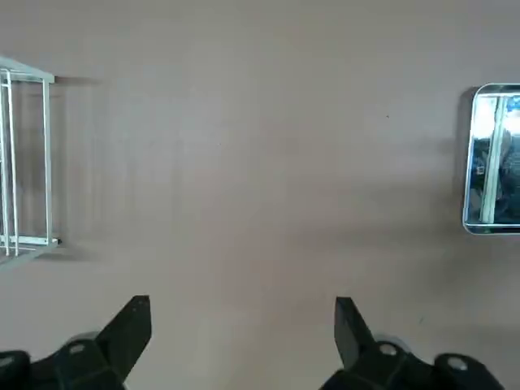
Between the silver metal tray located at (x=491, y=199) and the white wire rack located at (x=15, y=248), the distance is 84.2 centimetres.
